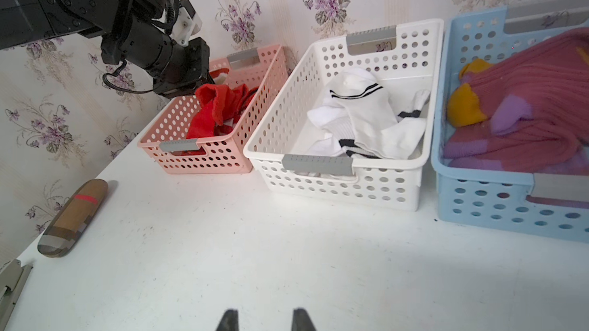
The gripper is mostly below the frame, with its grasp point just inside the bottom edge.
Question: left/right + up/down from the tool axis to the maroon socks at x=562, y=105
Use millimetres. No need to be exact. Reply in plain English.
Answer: 274 millimetres to the right and 26 millimetres up, then it's aligned.

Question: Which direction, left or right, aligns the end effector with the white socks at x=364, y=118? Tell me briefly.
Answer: The white socks at x=364, y=118? right.

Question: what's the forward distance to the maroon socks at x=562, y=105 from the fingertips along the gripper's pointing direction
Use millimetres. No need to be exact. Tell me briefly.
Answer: 186 millimetres along the approach axis.

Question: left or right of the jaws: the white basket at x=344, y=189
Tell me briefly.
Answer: Right, I think.

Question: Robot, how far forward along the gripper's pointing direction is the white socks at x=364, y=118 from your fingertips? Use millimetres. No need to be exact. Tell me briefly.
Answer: 272 millimetres ahead.

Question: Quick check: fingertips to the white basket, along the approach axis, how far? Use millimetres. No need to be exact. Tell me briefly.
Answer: Around 212 millimetres to go.

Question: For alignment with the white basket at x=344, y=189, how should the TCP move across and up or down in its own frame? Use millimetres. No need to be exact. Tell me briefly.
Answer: Move 96 millimetres to the right and 73 millimetres down.

